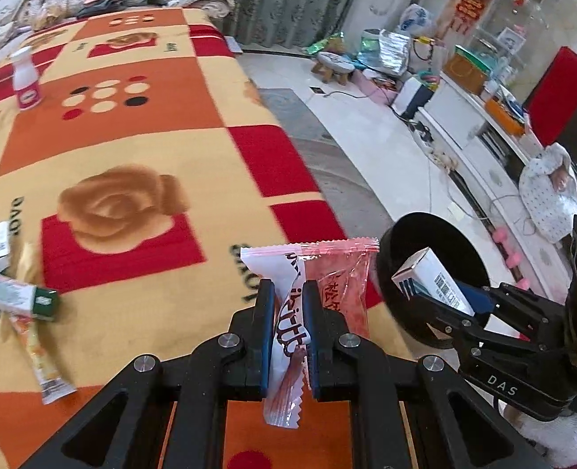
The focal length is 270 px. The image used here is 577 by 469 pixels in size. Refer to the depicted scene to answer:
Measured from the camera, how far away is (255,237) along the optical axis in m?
0.265

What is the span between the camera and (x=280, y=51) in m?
1.874

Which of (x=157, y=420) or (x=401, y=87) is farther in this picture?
(x=401, y=87)

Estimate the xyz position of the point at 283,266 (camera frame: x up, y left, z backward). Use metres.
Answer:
(-0.015, 0.002, -0.126)

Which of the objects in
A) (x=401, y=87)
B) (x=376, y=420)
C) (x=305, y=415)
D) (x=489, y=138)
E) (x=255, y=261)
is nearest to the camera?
(x=376, y=420)

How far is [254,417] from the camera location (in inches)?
6.92

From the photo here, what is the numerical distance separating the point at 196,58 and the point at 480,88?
163.4 centimetres

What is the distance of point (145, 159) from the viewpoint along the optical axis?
0.911 feet

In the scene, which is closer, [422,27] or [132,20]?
[132,20]

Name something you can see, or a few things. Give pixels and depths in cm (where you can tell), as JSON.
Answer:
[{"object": "small white bottle", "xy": [27, 78]}, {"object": "yellow sachet", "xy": [42, 355]}, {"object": "black round trash bin", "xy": [437, 240], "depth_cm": 38.8}]

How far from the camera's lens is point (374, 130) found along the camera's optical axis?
58.92 inches

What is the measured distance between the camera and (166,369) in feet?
0.225

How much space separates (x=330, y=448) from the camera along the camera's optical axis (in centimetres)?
17.3

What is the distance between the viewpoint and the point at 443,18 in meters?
1.383

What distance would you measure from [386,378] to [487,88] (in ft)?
6.056

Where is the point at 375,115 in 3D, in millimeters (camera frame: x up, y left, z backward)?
(776, -574, -1626)

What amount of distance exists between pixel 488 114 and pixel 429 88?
506 millimetres

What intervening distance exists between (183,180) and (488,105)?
5.418 feet
